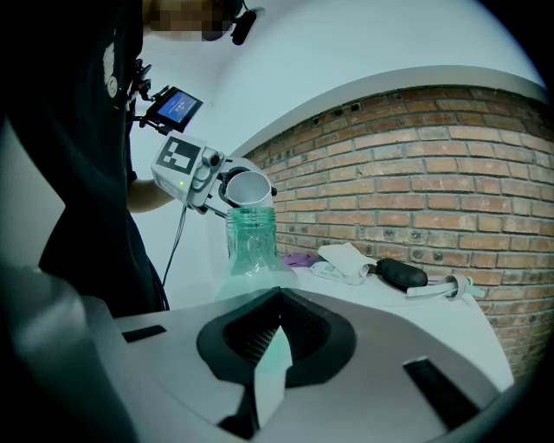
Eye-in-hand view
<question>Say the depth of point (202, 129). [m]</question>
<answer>1.152 m</answer>
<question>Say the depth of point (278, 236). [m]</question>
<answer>0.769 m</answer>
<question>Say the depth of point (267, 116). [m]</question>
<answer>0.556 m</answer>
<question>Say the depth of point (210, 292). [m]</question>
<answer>0.364 m</answer>
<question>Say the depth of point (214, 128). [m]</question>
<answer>1.096 m</answer>
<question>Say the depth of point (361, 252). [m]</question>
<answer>0.450 m</answer>
